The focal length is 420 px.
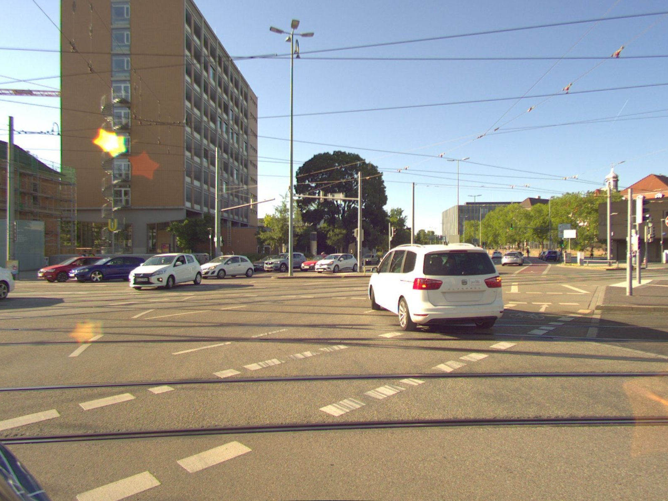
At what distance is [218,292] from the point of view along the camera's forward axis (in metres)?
16.8

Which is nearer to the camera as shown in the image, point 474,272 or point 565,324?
point 474,272

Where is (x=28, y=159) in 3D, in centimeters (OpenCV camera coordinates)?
(-3237, -934, 4398)

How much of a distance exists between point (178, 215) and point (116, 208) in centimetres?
824

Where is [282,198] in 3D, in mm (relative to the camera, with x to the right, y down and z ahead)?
(-5467, -5299, 43878)

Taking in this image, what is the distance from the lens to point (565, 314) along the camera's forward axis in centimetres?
1060

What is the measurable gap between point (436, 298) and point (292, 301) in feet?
23.5

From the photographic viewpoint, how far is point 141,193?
58728 millimetres

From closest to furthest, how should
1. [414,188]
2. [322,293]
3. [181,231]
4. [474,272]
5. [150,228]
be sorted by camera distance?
1. [474,272]
2. [322,293]
3. [414,188]
4. [181,231]
5. [150,228]

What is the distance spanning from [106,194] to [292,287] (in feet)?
158

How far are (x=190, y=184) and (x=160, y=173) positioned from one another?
467 cm

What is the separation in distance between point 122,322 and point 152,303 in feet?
13.2

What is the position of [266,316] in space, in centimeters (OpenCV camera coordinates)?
(-165, 156, 1021)

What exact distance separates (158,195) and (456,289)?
58674mm

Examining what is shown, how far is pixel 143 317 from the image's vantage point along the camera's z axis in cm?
1011

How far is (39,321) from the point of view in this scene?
9581mm

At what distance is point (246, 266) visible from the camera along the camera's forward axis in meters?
27.7

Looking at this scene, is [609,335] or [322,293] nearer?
[609,335]

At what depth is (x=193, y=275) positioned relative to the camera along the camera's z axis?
19.3 metres

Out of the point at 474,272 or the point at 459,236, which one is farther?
the point at 459,236

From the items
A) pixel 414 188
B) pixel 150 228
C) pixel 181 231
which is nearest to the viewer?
pixel 414 188

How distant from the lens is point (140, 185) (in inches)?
2311

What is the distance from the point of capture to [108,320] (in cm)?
972
